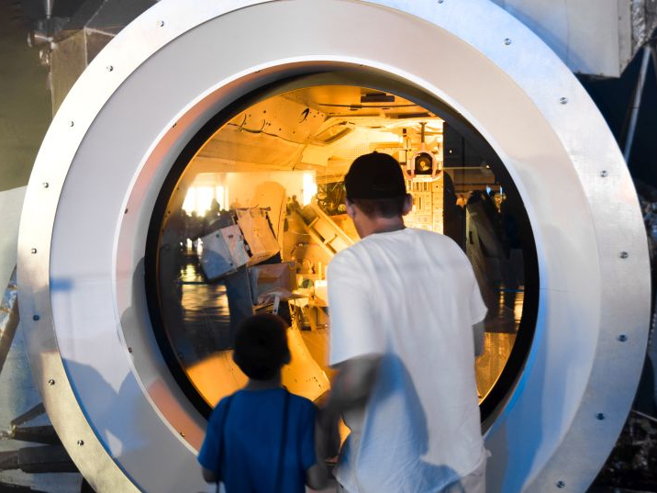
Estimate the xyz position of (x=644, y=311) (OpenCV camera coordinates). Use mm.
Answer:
(864, 178, 1996)

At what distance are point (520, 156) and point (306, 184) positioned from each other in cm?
281

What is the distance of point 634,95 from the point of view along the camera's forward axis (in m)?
2.11

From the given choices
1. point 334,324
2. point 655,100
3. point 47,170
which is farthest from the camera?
point 47,170

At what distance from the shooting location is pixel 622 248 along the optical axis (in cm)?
200

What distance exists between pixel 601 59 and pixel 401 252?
938mm

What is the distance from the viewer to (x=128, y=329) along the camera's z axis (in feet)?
8.67

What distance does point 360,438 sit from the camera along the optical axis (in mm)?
1714

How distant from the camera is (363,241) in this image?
5.64ft

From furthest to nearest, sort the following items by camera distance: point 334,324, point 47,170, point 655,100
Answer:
point 47,170
point 655,100
point 334,324

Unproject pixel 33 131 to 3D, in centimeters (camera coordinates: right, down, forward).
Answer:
(-109, -43, 272)

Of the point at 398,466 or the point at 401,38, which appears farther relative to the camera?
the point at 401,38

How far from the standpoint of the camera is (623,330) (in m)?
2.02

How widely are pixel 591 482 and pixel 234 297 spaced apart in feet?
7.20

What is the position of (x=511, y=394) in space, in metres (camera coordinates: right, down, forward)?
(0.57, 0.46, 2.28)

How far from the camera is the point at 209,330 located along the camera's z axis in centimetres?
371

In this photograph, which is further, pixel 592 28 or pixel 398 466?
pixel 592 28

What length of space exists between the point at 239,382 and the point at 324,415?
198 centimetres

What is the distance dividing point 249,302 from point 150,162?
1388mm

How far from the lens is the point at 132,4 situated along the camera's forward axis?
2.51 m

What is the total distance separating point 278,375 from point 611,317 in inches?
37.3

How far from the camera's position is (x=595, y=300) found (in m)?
2.05
